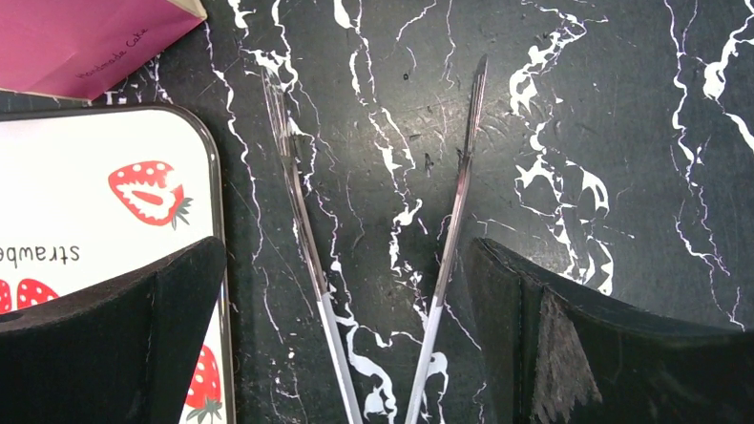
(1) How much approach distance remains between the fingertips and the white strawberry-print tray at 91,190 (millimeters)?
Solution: 117mm
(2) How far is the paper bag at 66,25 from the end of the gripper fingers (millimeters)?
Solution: 198mm
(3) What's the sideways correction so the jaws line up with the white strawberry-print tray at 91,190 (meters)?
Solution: 0.190m to the left
